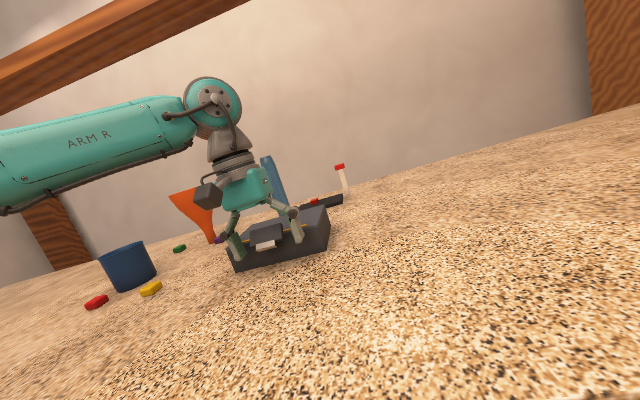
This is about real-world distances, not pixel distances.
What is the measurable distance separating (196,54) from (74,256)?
65.45 inches

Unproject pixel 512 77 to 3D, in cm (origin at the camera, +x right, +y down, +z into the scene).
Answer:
(100.6, -64.0, 124.7)

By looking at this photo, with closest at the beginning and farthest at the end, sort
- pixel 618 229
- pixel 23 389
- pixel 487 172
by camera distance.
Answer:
1. pixel 618 229
2. pixel 23 389
3. pixel 487 172

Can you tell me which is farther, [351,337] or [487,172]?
[487,172]

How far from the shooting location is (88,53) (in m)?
0.781

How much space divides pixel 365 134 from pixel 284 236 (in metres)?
1.122

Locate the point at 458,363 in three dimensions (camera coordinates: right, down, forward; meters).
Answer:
(0.097, 0.115, 0.167)

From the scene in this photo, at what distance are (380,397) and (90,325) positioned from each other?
20.82 inches

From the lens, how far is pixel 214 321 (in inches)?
12.35

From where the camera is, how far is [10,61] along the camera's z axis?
752mm

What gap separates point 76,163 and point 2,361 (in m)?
0.429

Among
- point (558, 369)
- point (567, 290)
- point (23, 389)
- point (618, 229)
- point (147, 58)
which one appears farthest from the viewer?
point (147, 58)

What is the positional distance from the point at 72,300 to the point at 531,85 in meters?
2.038

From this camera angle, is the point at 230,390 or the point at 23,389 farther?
the point at 23,389

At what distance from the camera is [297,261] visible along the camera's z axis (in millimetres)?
413

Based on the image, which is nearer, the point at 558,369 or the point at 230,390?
the point at 558,369

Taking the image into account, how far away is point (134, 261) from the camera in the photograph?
547mm

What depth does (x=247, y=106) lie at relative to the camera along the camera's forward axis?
4.684ft

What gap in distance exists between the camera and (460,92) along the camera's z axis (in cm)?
128.9

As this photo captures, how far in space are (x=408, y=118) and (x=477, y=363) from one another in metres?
1.373

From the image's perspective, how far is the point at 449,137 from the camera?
1.349 metres

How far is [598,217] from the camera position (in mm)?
273

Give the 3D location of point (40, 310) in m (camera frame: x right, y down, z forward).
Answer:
(-0.717, 0.284, 0.612)
